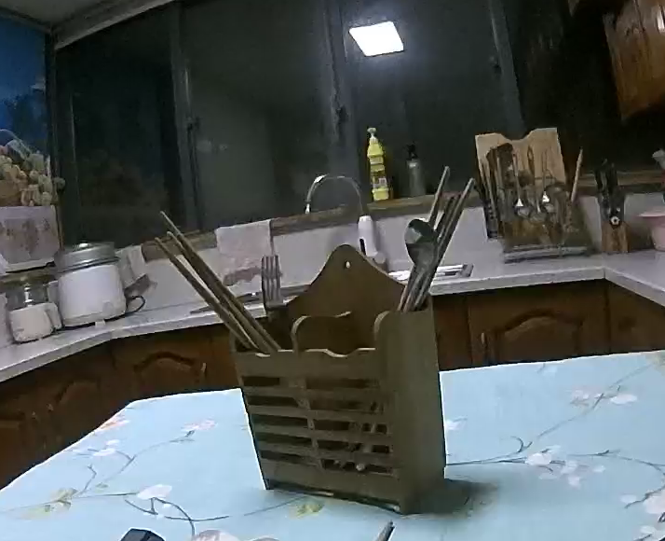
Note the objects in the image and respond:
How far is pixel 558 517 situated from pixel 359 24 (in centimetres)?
220.7

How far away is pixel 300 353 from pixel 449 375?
353 millimetres

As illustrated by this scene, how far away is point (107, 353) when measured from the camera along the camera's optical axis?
1673 millimetres

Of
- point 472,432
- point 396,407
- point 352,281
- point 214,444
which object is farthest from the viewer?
point 214,444

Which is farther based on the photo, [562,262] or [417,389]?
[562,262]

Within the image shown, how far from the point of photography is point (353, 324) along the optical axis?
1.478 ft

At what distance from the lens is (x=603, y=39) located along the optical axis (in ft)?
6.297

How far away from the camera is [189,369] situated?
5.348ft

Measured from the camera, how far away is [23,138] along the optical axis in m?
2.302

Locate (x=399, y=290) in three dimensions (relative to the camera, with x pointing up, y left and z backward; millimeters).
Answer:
(-15, -50, -430)

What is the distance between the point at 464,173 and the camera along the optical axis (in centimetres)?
205.6

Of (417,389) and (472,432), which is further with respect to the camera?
(472,432)

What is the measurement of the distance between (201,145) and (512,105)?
1.270m

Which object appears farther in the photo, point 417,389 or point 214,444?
point 214,444

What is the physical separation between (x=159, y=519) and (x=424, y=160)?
185.6 centimetres

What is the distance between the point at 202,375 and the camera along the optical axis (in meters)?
1.620

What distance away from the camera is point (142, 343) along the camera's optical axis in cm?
166.5

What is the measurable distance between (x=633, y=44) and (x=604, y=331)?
0.968 metres

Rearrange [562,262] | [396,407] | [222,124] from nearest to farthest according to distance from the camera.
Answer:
[396,407]
[562,262]
[222,124]

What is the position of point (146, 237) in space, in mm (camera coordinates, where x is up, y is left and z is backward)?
(164, 818, -2447)

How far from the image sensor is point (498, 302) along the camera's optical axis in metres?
1.397

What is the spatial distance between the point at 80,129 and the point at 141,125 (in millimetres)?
353

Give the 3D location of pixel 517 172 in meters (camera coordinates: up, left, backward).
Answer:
(0.319, -0.565, -1.715)
